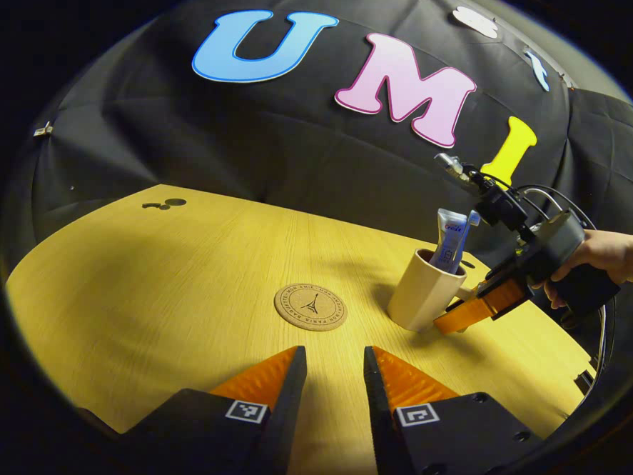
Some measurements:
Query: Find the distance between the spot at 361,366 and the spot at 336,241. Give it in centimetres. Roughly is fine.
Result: 34 centimeters
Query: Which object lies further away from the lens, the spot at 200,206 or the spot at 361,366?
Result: The spot at 200,206
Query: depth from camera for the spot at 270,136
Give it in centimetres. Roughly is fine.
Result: 50 centimeters
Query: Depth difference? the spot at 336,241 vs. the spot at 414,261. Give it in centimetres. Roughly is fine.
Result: 23 centimeters
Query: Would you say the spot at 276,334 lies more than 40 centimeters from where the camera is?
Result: No
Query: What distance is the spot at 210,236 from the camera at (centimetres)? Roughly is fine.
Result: 36 centimeters
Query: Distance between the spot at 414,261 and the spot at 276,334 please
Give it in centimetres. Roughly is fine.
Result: 19 centimeters
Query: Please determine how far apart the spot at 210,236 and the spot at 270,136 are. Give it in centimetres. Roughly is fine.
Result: 31 centimeters
